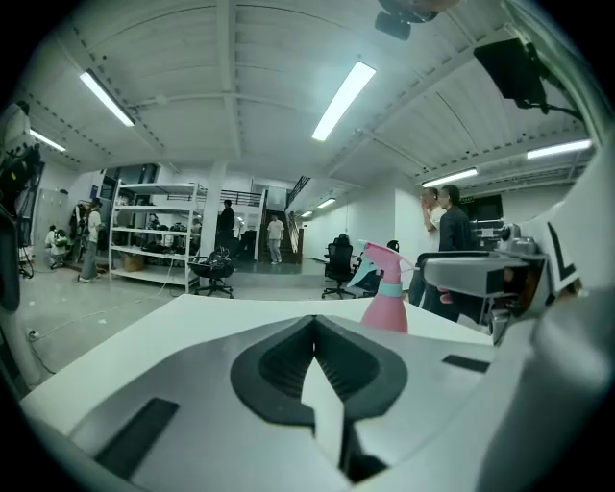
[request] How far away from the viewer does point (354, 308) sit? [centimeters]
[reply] Estimated at 46.5 cm.
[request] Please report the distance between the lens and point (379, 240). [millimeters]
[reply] 3265 mm, roughly.
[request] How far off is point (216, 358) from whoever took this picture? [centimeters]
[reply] Around 4.8 cm.
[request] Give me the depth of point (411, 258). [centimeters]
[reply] Close to 304.8 cm.
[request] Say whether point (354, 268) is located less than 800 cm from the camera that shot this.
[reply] yes
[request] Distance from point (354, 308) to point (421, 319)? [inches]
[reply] approx 9.0 in
